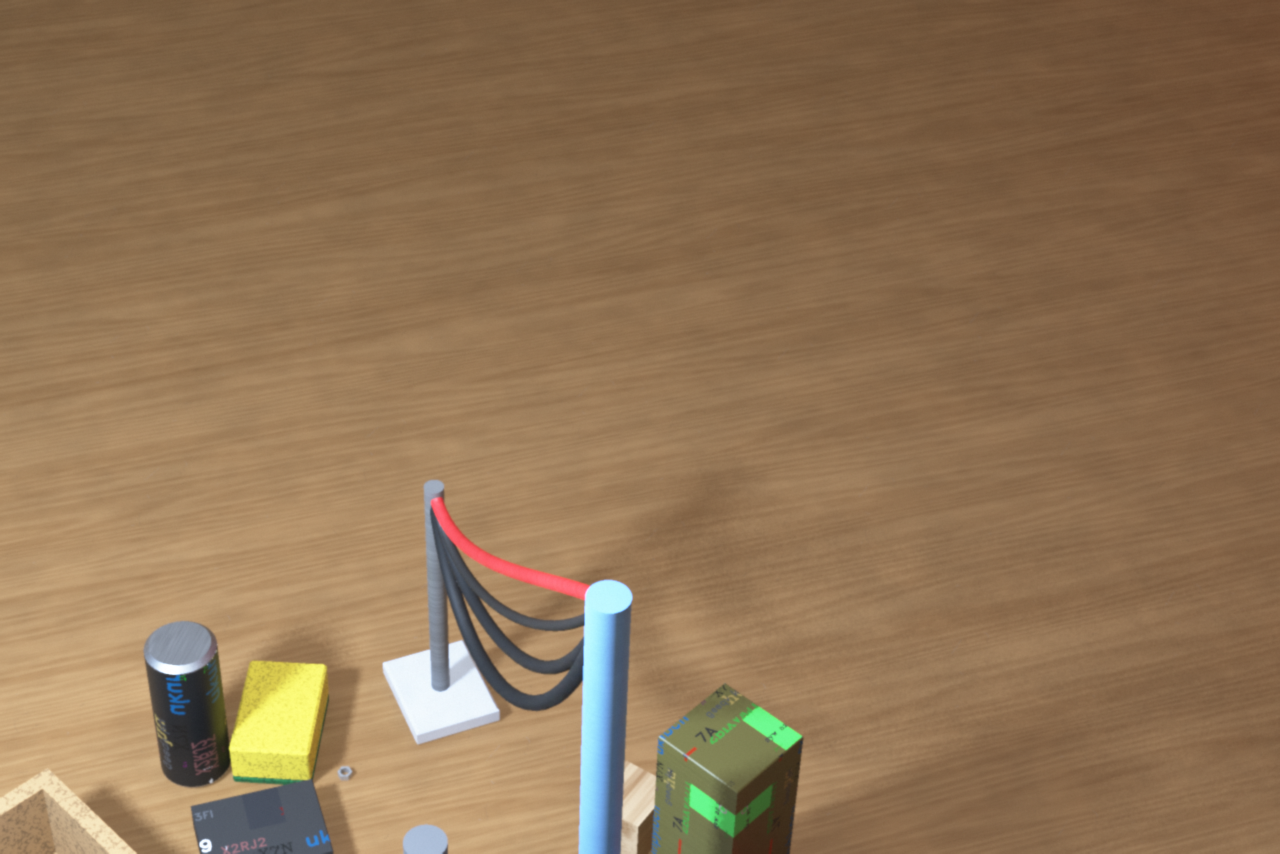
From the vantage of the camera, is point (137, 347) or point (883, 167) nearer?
point (137, 347)

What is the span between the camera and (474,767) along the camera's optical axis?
180.7cm

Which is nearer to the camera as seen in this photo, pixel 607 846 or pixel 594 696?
pixel 594 696

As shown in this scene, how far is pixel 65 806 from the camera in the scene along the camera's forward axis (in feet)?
5.477

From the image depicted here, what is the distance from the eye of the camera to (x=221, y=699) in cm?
174.5

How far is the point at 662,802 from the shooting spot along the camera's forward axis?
1623 mm

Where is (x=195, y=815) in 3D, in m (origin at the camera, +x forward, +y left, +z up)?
(1.729, 0.327, -0.286)

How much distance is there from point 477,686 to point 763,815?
0.332m

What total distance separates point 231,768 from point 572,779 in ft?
0.857

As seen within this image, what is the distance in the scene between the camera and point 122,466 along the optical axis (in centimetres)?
205.1

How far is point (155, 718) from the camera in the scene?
174.4 cm

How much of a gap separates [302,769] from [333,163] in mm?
827

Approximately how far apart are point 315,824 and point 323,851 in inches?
1.03

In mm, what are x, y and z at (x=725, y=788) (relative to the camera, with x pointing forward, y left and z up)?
(1558, -57, -240)

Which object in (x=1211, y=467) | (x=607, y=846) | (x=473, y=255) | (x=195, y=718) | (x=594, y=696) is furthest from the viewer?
(x=473, y=255)

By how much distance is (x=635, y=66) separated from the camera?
256.4 centimetres

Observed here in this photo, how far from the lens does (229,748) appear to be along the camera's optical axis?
1.789 m

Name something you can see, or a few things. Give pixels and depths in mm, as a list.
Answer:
- sponge (279, 723): 1783 mm
